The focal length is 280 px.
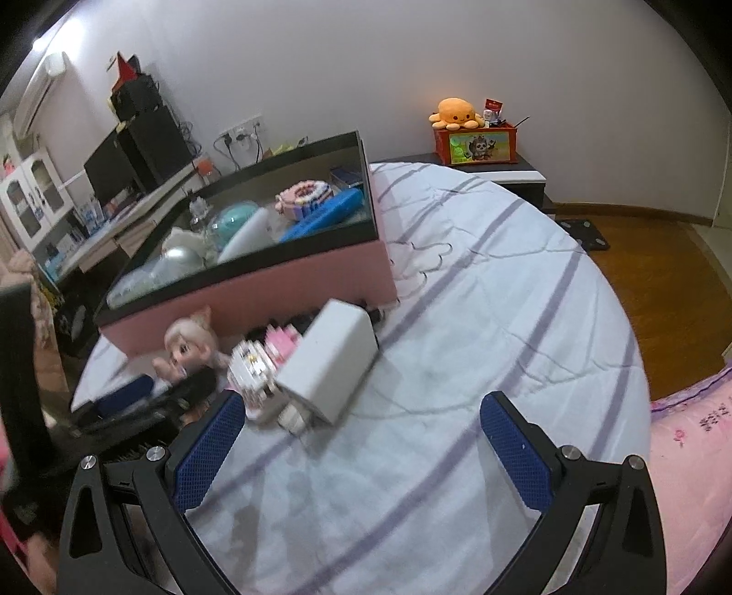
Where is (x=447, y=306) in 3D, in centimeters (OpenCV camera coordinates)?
(5.1, -0.4, 16.1)

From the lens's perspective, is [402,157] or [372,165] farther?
[402,157]

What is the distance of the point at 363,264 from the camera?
0.501 feet

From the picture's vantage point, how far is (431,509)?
0.10 m

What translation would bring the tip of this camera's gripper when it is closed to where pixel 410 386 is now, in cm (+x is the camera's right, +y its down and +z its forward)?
(2.4, -0.1, 0.7)

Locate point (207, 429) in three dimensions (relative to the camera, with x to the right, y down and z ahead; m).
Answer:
(-0.050, 0.038, 0.077)

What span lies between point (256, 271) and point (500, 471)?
0.529 ft

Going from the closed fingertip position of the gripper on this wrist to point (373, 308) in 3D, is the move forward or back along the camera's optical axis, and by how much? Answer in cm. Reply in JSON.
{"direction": "forward", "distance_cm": 4.3}

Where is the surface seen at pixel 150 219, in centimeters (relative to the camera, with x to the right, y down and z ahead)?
(-82.8, -37.1, 83.8)

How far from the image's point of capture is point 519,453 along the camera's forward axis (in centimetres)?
7.3

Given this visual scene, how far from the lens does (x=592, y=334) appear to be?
12.0 cm

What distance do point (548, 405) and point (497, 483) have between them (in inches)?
1.74

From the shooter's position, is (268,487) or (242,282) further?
(242,282)

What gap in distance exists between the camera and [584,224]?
1129 millimetres

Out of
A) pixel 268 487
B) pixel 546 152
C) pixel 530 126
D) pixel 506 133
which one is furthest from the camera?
pixel 546 152

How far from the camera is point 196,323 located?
0.521 feet

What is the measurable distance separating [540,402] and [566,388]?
0.055ft

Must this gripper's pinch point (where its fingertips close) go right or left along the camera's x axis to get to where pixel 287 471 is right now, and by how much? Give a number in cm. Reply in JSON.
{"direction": "left", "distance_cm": 3.8}

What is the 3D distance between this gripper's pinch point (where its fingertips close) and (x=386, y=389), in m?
0.01

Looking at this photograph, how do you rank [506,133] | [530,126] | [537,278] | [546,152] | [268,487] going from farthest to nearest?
1. [546,152]
2. [530,126]
3. [506,133]
4. [537,278]
5. [268,487]

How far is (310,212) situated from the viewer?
9.94 inches

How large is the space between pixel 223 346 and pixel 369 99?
1215mm

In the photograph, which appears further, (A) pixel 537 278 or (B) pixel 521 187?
(B) pixel 521 187

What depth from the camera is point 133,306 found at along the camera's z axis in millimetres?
170

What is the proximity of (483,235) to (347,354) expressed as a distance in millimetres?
142

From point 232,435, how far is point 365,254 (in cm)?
10.9

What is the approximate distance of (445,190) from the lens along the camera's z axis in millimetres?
245
